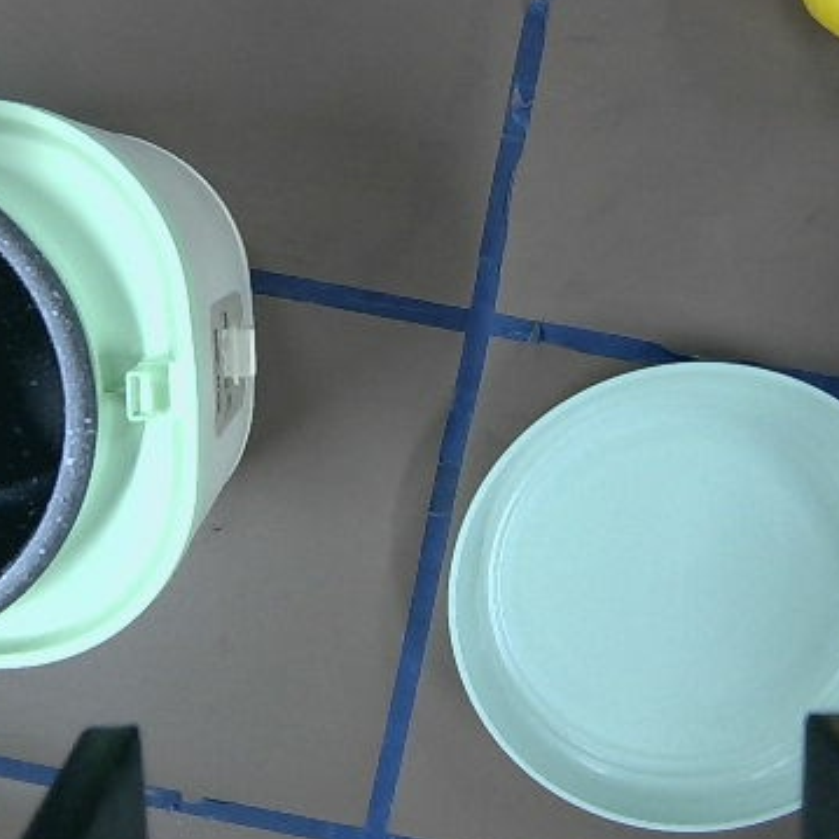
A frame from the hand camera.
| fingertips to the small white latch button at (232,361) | left 3 inches; up 1 inch; forward 8 inches |
